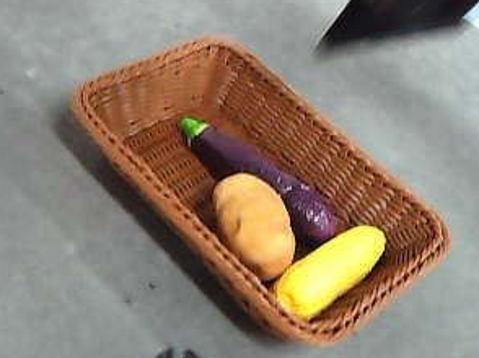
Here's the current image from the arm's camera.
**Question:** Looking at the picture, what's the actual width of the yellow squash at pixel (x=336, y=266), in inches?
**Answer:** 1.5 inches

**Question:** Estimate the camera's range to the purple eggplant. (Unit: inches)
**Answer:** 25.5 inches

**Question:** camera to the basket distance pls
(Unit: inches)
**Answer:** 27.9 inches

